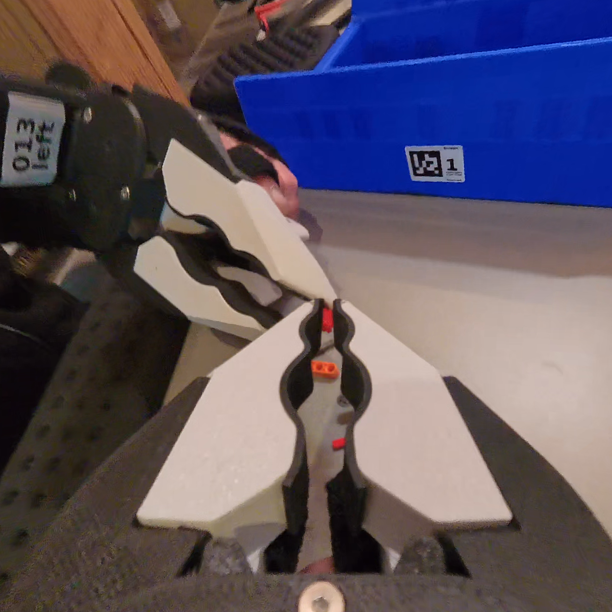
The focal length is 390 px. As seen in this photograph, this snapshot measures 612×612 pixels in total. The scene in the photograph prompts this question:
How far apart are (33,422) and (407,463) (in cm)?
30.6

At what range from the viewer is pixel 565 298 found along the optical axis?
0.218m

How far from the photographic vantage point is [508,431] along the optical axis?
0.249 feet

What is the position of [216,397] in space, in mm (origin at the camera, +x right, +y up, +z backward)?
(-20, -21, -88)

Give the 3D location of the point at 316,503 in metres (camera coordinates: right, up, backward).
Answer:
(0.006, -0.107, -0.198)

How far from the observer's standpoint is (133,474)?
0.228 feet

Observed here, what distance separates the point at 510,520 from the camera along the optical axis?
5.9 cm

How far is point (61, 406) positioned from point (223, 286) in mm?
189

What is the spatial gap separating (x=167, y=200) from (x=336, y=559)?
0.618 feet

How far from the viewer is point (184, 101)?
70.0 cm

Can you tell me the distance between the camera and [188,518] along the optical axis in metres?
0.061

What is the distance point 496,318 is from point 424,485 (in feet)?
0.612

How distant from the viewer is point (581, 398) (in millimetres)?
183

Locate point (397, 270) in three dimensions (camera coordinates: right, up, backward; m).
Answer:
(0.066, 0.023, -0.275)

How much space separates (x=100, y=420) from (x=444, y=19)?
1.476 feet

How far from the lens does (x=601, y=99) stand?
0.644 feet

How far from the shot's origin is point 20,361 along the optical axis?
30.3 cm
